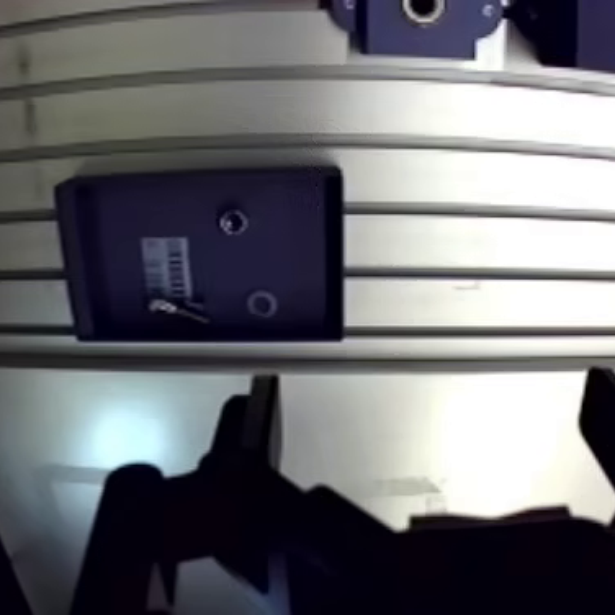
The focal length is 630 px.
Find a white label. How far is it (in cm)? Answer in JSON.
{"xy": [164, 262], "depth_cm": 46.8}
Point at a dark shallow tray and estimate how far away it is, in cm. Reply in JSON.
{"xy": [108, 246], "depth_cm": 46.3}
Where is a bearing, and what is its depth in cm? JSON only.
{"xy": [262, 303], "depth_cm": 48.1}
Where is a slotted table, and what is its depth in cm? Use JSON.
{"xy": [535, 179], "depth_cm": 44.6}
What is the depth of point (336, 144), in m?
0.442
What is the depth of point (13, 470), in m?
0.543
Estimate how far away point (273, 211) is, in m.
0.453
